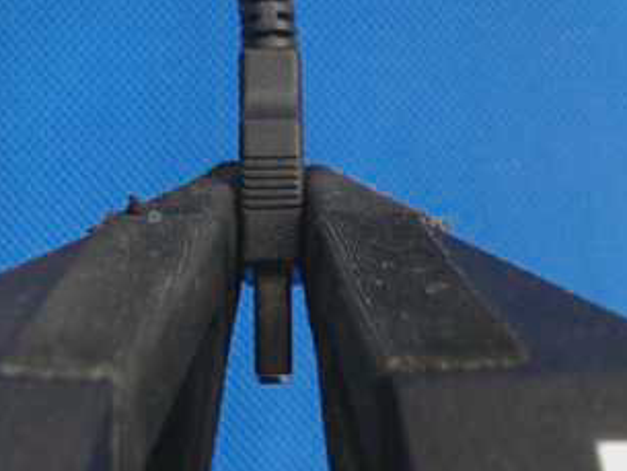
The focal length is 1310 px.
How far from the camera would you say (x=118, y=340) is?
0.279 feet

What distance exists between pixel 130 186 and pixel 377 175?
0.042 metres

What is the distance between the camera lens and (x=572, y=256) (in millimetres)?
233

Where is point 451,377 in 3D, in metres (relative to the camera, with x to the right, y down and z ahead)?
(0.008, 0.008, 0.078)

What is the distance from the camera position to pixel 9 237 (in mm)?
212

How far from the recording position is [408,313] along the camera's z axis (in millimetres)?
93

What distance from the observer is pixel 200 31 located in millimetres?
219

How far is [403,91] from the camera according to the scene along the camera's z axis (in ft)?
0.745

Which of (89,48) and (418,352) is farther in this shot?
(89,48)

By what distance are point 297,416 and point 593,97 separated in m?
0.077

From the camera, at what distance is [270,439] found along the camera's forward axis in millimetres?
220

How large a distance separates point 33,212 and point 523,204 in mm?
84

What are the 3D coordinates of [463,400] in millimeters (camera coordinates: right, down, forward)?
(8, 9, 76)

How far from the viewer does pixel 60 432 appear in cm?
7.2

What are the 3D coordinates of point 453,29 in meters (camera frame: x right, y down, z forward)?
(0.025, -0.036, 0.230)

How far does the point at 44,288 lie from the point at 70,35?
12.6cm

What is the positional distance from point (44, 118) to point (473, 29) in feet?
0.251

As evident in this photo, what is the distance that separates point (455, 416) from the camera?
0.243 ft

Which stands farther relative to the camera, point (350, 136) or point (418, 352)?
point (350, 136)

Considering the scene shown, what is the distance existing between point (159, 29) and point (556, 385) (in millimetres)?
153
